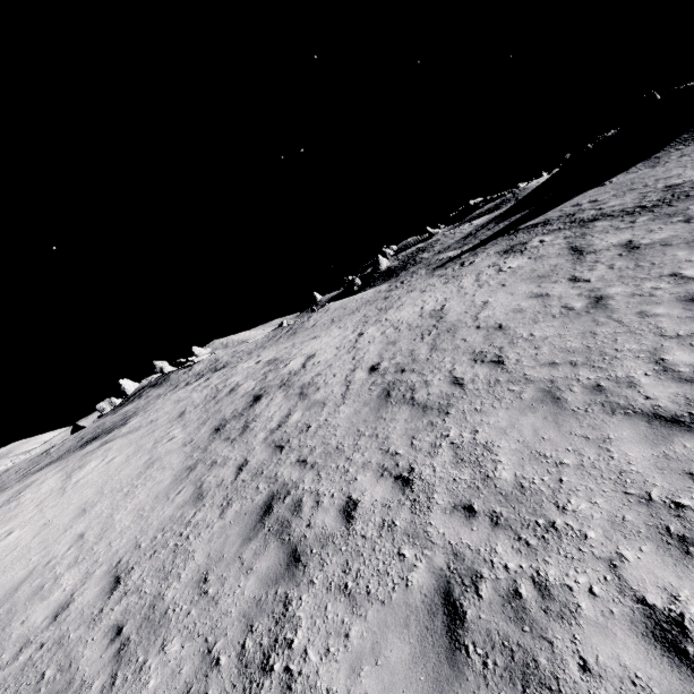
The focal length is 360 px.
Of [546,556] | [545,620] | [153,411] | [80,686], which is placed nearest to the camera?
[545,620]

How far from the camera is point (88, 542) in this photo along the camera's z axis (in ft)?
27.9

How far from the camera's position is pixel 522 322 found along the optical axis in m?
10.2

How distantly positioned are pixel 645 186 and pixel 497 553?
75.4 feet

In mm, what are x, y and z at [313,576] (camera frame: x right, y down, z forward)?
(-490, 3316, 5165)

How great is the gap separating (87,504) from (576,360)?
43.3ft

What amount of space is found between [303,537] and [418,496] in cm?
202

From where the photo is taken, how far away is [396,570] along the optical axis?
4.70 m

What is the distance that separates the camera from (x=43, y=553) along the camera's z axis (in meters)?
8.69

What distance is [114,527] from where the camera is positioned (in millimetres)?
8788

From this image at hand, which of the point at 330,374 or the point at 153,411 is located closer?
the point at 330,374

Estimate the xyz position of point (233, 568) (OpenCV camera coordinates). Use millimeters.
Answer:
(-1888, 3705, 5993)

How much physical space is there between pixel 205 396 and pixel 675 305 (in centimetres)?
1792

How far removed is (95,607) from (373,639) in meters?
5.55

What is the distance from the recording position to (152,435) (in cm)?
1434

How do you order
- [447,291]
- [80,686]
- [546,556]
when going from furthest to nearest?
[447,291], [80,686], [546,556]

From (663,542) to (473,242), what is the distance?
1265 inches

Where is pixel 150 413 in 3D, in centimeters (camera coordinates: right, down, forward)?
(-1031, 352, 1901)

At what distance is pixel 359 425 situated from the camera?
8.79 meters

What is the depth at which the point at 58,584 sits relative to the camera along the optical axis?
24.5ft

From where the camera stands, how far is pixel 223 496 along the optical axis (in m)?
8.24

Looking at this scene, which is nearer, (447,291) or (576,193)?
(447,291)

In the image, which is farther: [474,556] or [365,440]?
[365,440]
